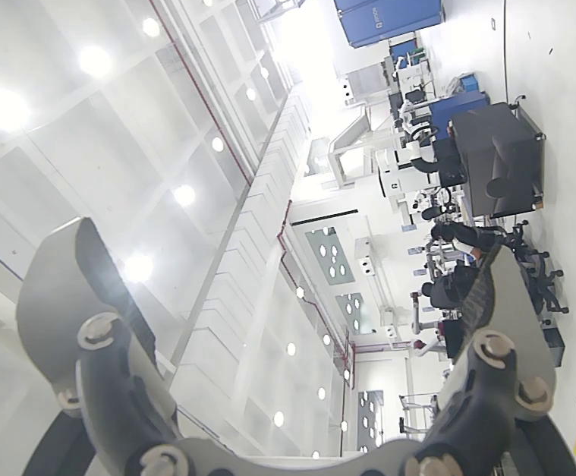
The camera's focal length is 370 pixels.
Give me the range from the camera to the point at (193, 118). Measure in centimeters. It's about 573.3 cm away.
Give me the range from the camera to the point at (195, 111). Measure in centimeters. It's about 574.2 cm away.
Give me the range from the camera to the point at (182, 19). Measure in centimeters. It's about 548.7 cm away.
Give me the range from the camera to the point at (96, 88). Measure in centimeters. It's about 407.5 cm away.
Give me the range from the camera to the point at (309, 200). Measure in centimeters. It's about 757.5 cm away.
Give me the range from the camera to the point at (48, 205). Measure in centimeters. It's about 355.8 cm away.
